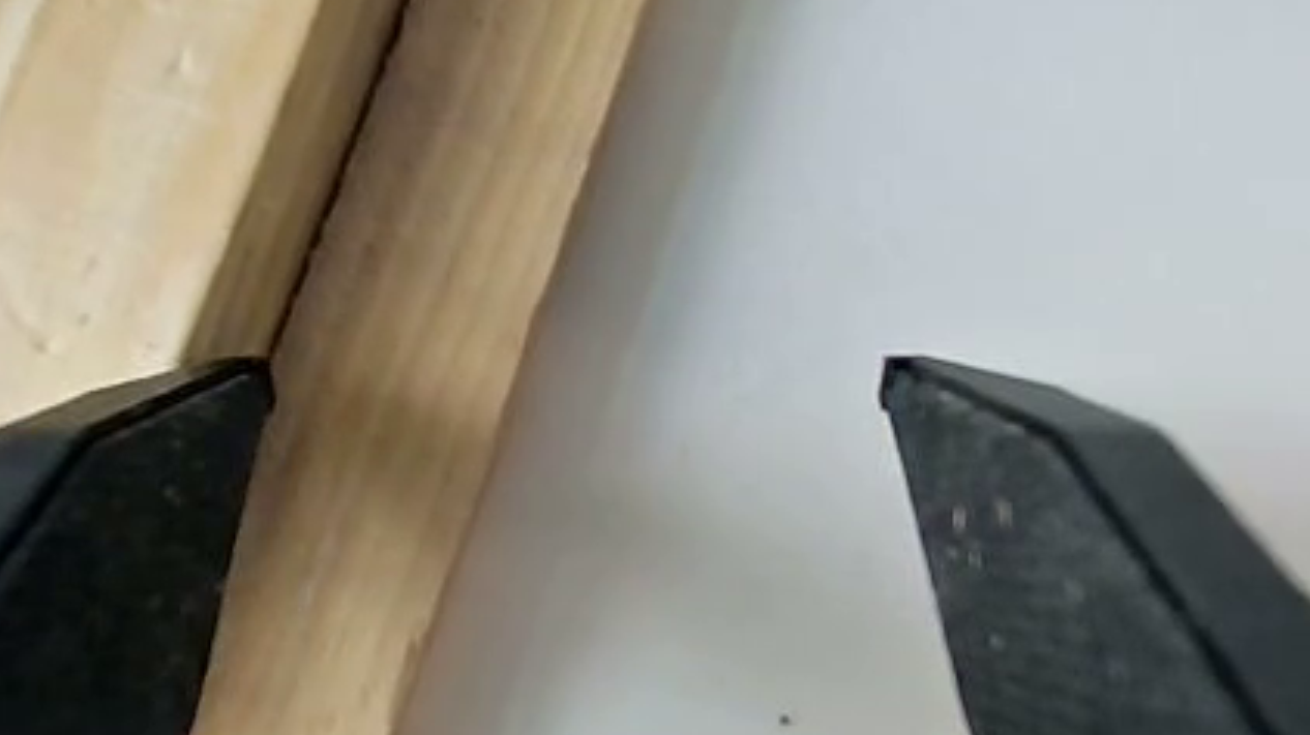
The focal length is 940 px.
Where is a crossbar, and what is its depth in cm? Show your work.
Position in the image: (467, 246)
Edges: (280, 340), (501, 414)
Apparent size = sqrt((501 - 280)**2 + (414 - 340)**2) = 233 px
True size ~ 2.7 cm
Distance from the camera = focal length * true size / apparent size = 940 * 2.7 / 233 = 10.9 cm
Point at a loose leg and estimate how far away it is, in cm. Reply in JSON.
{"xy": [448, 187], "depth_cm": 10.9}
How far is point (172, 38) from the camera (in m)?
0.10
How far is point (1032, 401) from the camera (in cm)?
7.8
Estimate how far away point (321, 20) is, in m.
0.10
